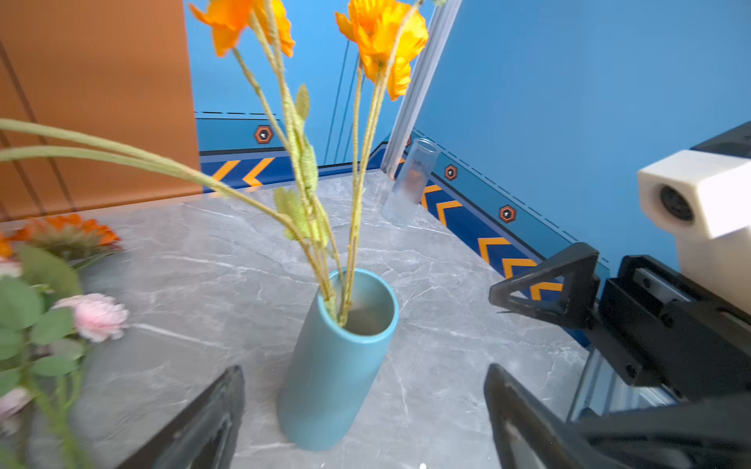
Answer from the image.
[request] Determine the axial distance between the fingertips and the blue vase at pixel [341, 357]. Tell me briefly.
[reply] That'd be 8cm.
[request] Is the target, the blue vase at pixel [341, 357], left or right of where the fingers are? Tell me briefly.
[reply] Pretty sure it's left.
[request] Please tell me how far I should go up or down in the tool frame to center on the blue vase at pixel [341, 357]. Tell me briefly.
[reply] It's 9cm down in the gripper's frame.
